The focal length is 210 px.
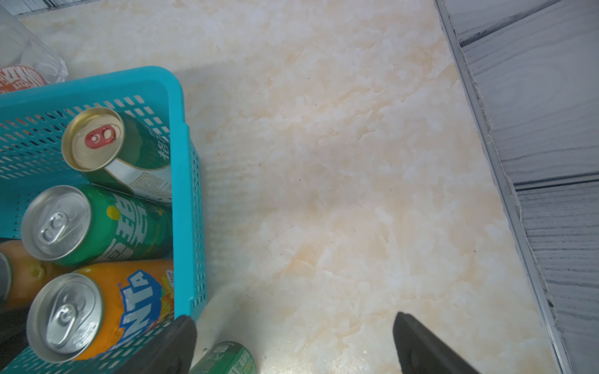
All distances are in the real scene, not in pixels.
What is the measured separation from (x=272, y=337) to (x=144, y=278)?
0.15 m

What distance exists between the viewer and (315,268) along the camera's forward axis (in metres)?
0.25

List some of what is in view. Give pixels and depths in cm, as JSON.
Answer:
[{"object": "silver-topped green can", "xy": [97, 223], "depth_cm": 16.3}, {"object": "gold-topped green can", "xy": [129, 152], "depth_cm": 17.4}]

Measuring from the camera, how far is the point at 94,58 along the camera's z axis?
1.101 feet

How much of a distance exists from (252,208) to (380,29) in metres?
0.31

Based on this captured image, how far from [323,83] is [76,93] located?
0.897 feet

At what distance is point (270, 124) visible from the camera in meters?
0.29

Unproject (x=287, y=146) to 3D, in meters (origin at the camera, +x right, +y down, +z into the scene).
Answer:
(-0.011, -0.065, 0.284)

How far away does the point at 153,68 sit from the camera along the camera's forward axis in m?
0.20

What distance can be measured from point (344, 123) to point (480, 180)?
18.1 centimetres

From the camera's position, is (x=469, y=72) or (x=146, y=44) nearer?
(x=469, y=72)

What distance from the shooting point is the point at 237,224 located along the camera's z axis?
26.8 cm

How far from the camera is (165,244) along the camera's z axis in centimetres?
23.5

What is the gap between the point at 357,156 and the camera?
27.6cm

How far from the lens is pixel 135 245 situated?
0.644 ft

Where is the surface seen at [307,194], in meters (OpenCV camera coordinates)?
(0.015, -0.004, 0.270)

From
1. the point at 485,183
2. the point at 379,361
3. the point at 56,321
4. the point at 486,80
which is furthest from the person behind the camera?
the point at 486,80

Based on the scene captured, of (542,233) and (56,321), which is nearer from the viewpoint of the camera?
(56,321)
